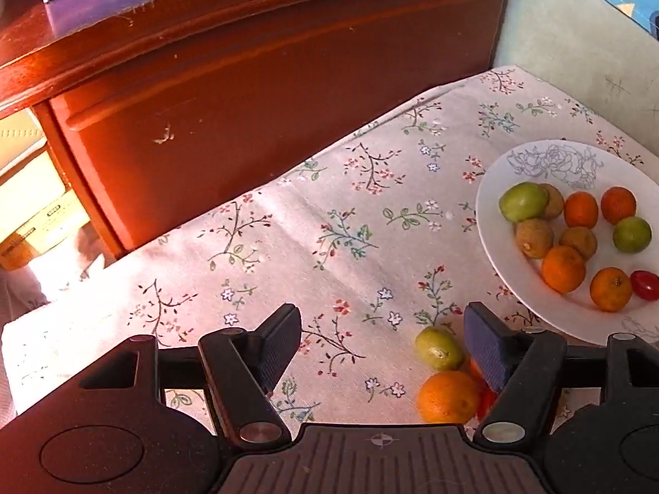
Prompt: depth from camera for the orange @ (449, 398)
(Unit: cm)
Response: Depth: 19.9 cm.

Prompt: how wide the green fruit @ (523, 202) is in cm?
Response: Close to 2.6 cm.

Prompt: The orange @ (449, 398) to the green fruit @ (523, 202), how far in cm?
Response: Roughly 14.9 cm.

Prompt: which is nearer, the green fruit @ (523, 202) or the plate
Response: The green fruit, it seems.

